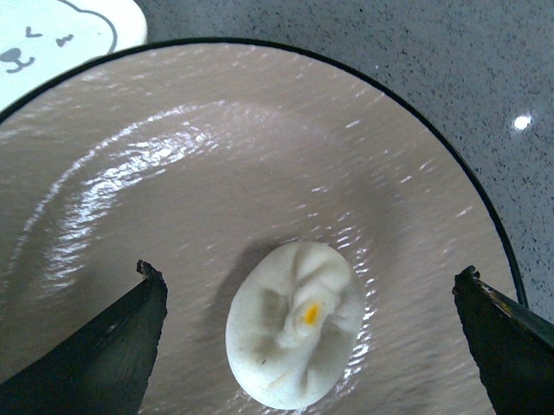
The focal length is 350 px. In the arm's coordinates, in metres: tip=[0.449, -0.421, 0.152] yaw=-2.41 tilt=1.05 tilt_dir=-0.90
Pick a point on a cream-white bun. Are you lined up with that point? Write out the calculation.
Cream-white bun: pixel (297, 310)
Spot straight below the gripper: (293, 305)
Error right in the picture ≈ 0.001 m
Error up in the picture ≈ -0.001 m
Picture right, in the arm's axes = (cos(yaw), sin(yaw)) = (cos(-2.41), sin(-2.41)) = (-0.744, -0.668)
Picture up, in the arm's axes = (-sin(yaw), cos(yaw)) = (0.668, -0.744)
Move = error right · picture right + error up · picture up = 0.001 · (-0.744, -0.668) + (-0.001) · (0.668, -0.744) = (-0.001, 0.000) m
New position = tip + move = (0.449, -0.421) + (-0.001, 0.000) = (0.448, -0.421) m
Distance to move = √((-0.001)² + 0.000²) = 0.001 m
Lined up (within 0.02 m)? 0.001 < 0.02, so yes
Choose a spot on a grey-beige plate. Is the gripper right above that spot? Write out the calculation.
Grey-beige plate: pixel (187, 157)
Spot straight below the gripper: (293, 305)
Error right in the picture ≈ -0.047 m
Error up in the picture ≈ 0.065 m
Picture right, in the arm's axes = (cos(yaw), sin(yaw)) = (cos(-2.41), sin(-2.41)) = (-0.744, -0.668)
Picture up, in the arm's axes = (-sin(yaw), cos(yaw)) = (0.668, -0.744)
Move = error right · picture right + error up · picture up = -0.047 · (-0.744, -0.668) + 0.065 · (0.668, -0.744) = (0.078, -0.017) m
New position = tip + move = (0.449, -0.421) + (0.078, -0.017) = (0.527, -0.438) m
Distance to move = √(0.078² + (-0.017)²) = 0.080 m
Lined up (within 0.02 m)? 0.080 ≥ 0.02, so no
